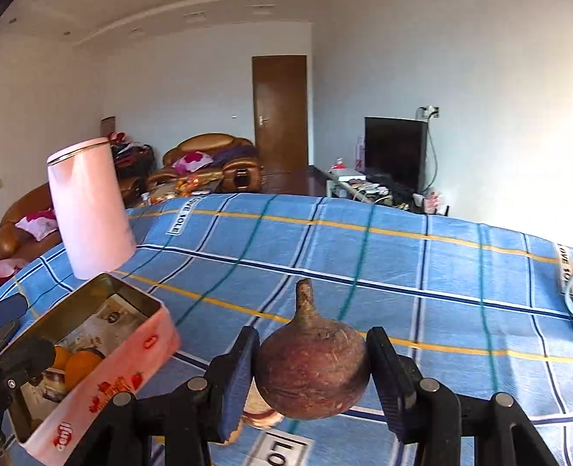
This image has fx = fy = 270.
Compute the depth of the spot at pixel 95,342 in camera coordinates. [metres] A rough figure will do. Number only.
0.22
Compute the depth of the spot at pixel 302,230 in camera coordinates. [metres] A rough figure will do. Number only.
0.36
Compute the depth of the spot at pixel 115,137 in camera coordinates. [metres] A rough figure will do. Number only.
3.41
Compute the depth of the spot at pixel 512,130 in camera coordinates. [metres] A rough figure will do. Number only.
0.81
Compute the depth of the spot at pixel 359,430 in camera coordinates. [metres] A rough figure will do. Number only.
0.14
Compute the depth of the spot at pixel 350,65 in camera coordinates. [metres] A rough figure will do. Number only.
2.44
